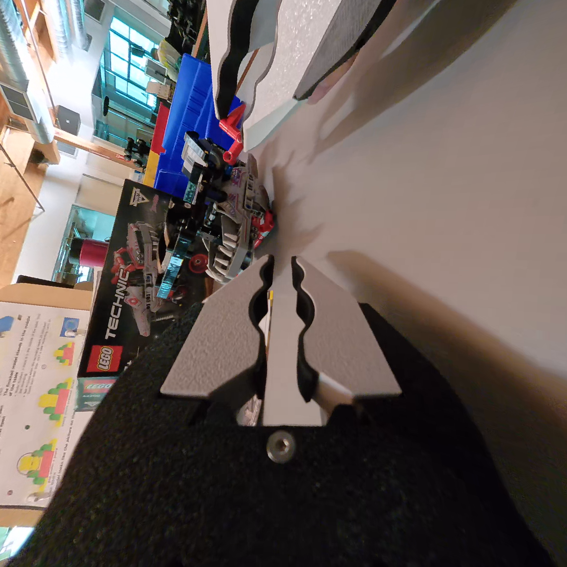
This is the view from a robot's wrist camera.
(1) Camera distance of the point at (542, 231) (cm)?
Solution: 8 cm.
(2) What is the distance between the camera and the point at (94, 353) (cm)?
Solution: 28 cm.
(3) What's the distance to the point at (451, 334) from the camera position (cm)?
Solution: 10 cm.
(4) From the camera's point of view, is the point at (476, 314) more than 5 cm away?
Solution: Yes.
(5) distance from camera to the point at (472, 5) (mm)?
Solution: 112 mm.
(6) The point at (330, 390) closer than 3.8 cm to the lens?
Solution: No.
